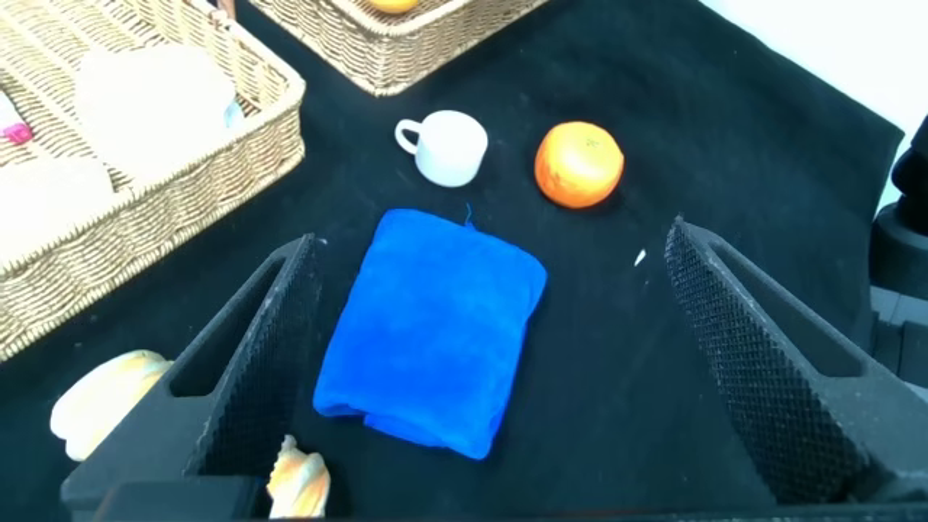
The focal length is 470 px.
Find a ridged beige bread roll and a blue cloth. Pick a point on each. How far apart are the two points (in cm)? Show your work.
Ridged beige bread roll: pixel (92, 408), depth ≈ 23.1 cm
Blue cloth: pixel (421, 363), depth ≈ 27.4 cm
Gap across the image ≈ 16.2 cm
Depth gap = 27.4 - 23.1 = 4.3 cm
Total distance = √(gap across the image² + depth gap²) = √(16.2² + 4.3²) = 16.8 cm
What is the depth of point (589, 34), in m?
0.579
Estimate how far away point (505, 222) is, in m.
0.392
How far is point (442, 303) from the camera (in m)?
0.303
